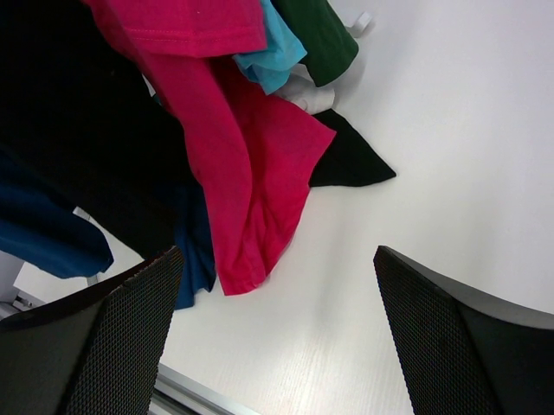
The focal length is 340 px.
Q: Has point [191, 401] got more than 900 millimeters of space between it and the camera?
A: no
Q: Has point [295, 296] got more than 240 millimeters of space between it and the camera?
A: yes
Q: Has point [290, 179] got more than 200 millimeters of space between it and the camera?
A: yes
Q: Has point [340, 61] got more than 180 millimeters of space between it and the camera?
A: yes
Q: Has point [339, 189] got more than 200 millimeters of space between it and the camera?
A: yes
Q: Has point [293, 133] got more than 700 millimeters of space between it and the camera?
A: no
